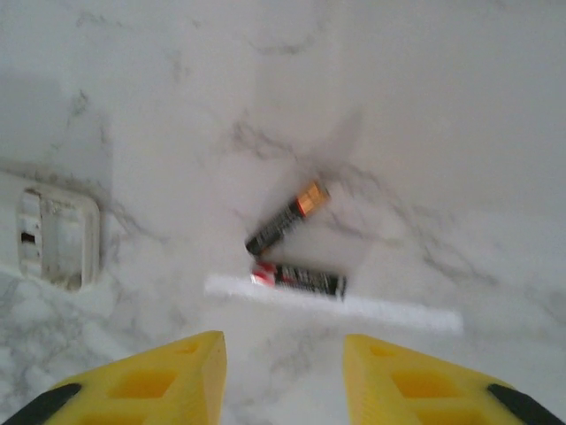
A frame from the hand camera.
Seen from the camera, which is farther off, the thin white strip near 389,312 or point 487,173? The thin white strip near 389,312.
i need the depth for the batteries near 287,217
Measure in inches. 5.7 inches.
what depth is point 256,128 at
Measure in inches. 5.8 inches.
Is point 96,231 nearer the camera than point 164,14, or is it the reverse? Point 164,14.
Length of the straight line joining the batteries near 287,217 and point 256,128 in inches? 1.6 inches.
From the camera's point of view, is point 280,371 more than 3 inches away? Reply YES or NO. YES.
Kindly provide the distance between the thin white strip near 389,312 and point 146,104. Measure in inches. 5.7 inches.
